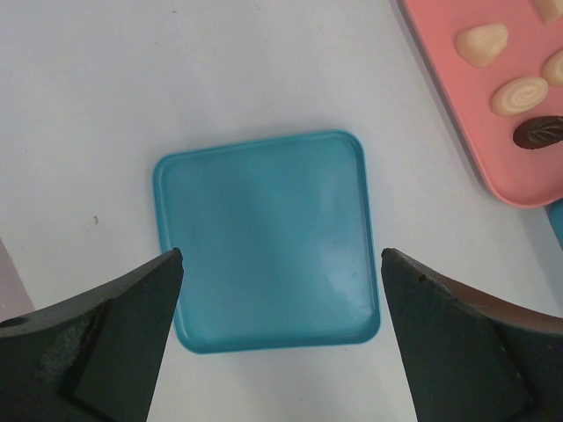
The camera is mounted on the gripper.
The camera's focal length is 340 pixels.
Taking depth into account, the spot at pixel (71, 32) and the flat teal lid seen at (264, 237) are 253 mm apart.
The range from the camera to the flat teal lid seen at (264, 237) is 311 mm.
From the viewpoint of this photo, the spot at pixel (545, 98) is 268 mm away.
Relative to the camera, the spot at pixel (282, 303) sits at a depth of 317 mm.
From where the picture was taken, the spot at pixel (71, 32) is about 306 mm away.
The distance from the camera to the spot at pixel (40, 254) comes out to 337 mm.
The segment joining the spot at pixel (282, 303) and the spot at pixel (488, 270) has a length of 183 mm.
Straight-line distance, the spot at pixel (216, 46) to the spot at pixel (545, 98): 271 mm.
